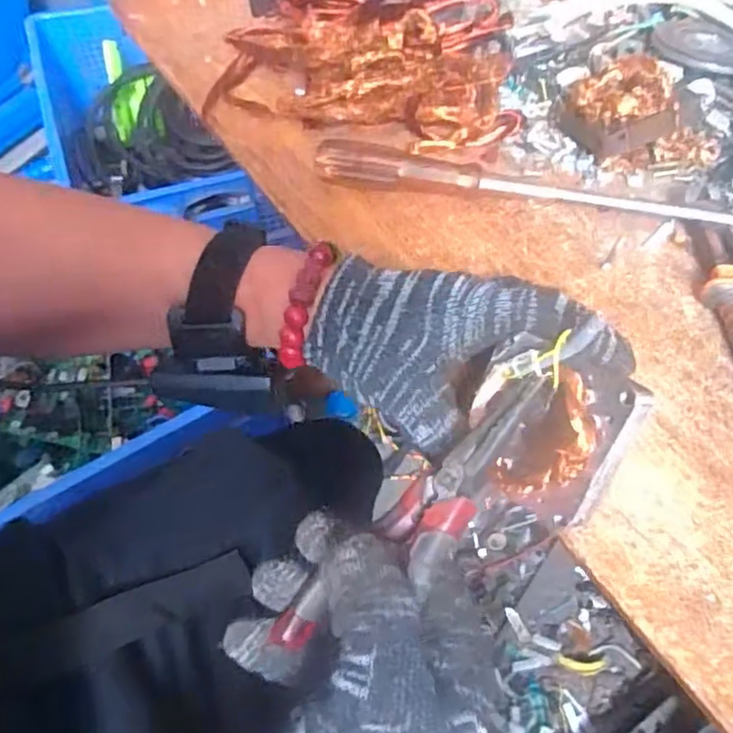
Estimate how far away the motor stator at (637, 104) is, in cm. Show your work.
Endpoints: (570, 138), (712, 138)
Physical span: about 9.9 cm
Apparent span = 712 - 570 = 142 px
Focal length: about 650 px
Distance = focal length * physical span / apparent span = 650 * 9.9 / 142 = 45.3 cm
